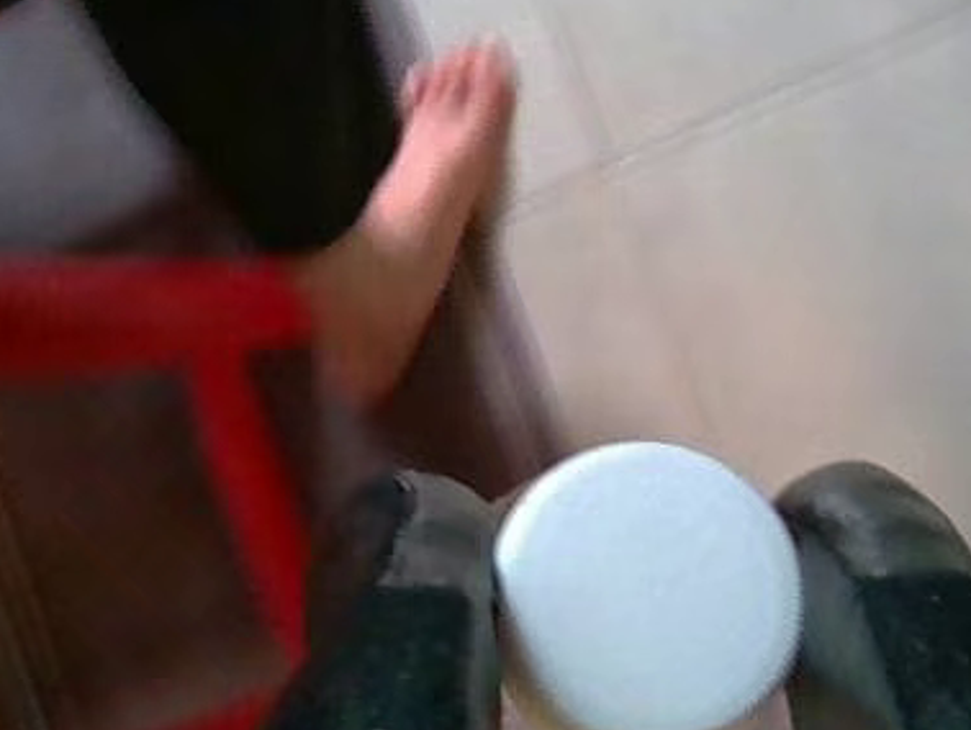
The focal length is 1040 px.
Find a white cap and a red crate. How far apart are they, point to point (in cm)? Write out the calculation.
White cap: pixel (648, 605), depth ~ 8.6 cm
Red crate: pixel (16, 525), depth ~ 81.4 cm
Difference in the image plane ~ 44.5 cm
Depth difference = 81.4 - 8.6 = 72.8 cm
Total distance = sqrt(difference in the image plane**2 + depth difference**2) = sqrt(44.5**2 + 72.8**2) = 85.3 cm
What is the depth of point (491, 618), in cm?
8.5
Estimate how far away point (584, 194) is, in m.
0.68
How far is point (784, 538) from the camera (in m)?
0.09
